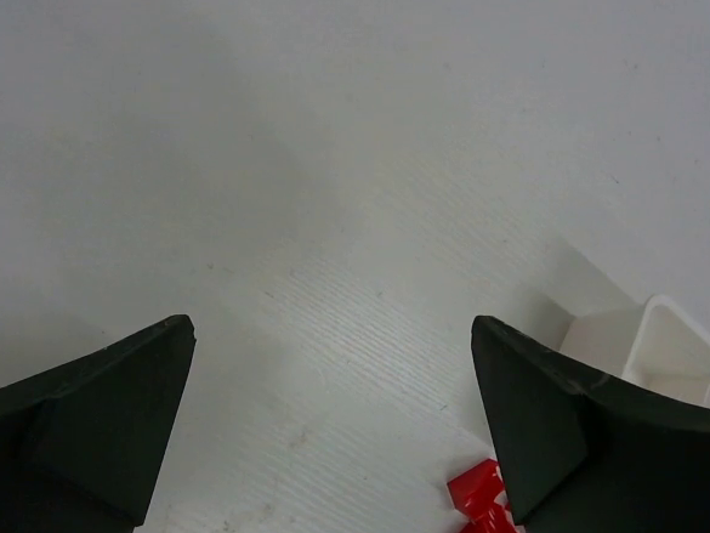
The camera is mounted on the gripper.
estimated depth of the surface at column 46, row 18 = 8.6 in.
the surface at column 13, row 512 / the surface at column 214, row 77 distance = 8.6 in.
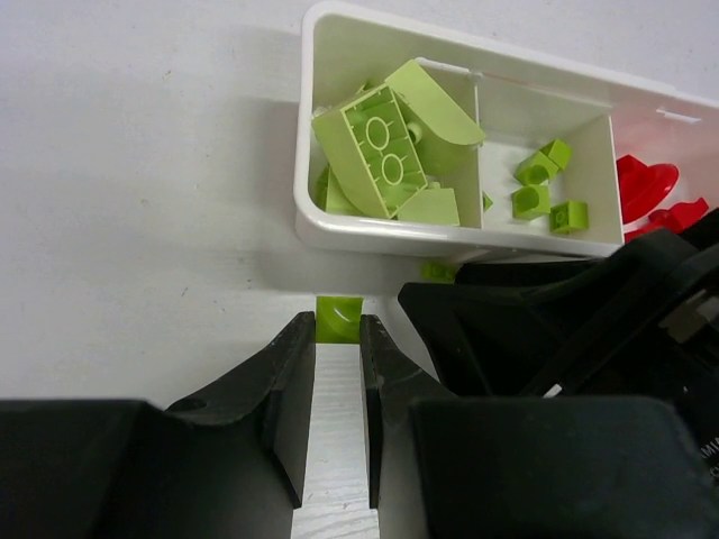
estimated depth of the surface at column 593, row 215 = 9.8 in.
the surface at column 492, row 97 / the surface at column 288, row 426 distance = 8.1 in.
